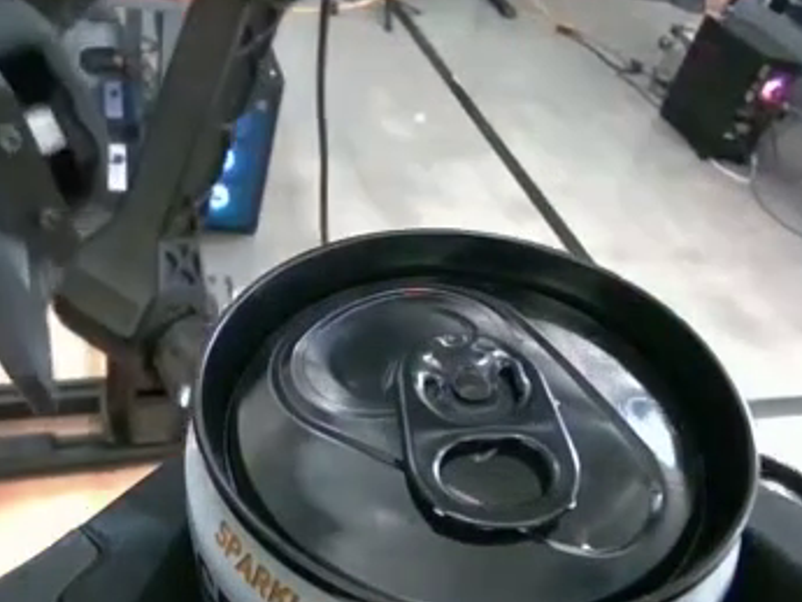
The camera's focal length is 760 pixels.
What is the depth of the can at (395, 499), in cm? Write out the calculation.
Actual size ≈ 5.2 cm
Opposite edges: (189, 499), (752, 499)
Apparent size = 752 − 189 = 563 px
Depth = focal length × actual size / apparent size = 760 × 5.2 / 563 = 7.0 cm
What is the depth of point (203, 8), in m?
0.403
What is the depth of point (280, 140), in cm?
250.2
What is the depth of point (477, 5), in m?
3.945
